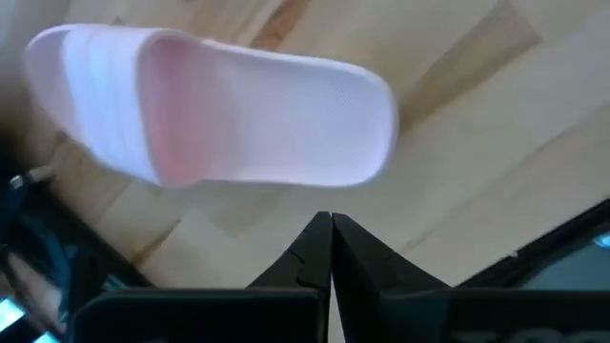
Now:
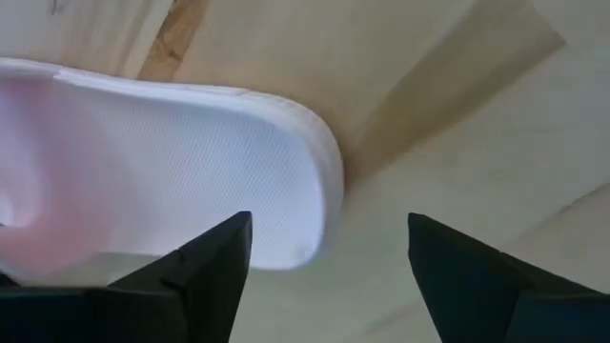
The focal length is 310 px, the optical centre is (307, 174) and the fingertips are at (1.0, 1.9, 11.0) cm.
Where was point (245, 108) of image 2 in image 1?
[343, 67]
